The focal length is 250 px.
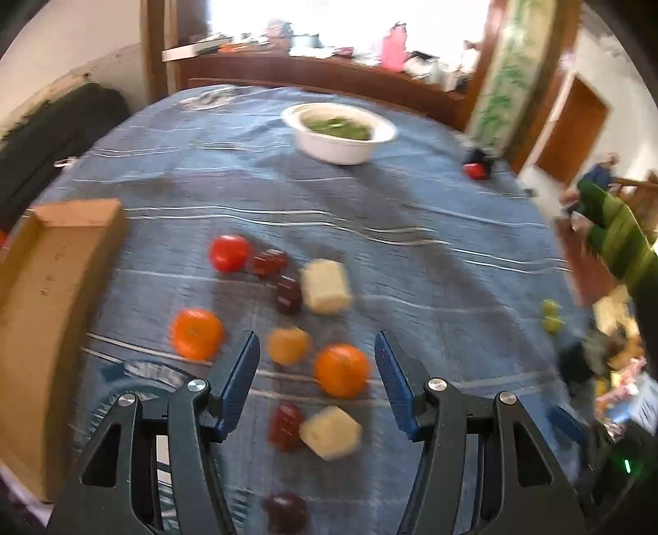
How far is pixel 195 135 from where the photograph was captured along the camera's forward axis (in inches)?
13.84

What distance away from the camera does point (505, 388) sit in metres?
0.178

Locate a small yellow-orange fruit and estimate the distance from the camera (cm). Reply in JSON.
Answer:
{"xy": [287, 345], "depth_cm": 16.8}

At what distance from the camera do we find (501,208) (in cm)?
36.2

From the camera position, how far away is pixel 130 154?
0.998 ft

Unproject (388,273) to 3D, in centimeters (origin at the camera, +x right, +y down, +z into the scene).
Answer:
(6.7, 0.3, 22.8)

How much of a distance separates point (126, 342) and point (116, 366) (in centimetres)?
2.3

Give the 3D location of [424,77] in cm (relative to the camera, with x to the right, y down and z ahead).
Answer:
(34.6, -61.7, 58.5)

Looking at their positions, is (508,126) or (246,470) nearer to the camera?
(246,470)

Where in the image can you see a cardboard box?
(45, 296)

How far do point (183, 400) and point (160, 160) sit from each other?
0.365 m

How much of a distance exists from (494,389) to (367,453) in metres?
0.140

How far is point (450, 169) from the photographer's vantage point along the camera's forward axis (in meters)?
0.419

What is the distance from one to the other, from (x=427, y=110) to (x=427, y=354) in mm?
758

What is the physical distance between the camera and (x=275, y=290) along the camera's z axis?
0.691 feet

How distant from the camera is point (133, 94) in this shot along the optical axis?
857 mm

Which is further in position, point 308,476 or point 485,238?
point 485,238

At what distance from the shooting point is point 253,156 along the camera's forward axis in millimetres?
326

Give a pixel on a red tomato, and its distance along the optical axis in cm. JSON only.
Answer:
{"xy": [228, 252], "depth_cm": 20.1}

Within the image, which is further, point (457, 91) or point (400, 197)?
point (457, 91)
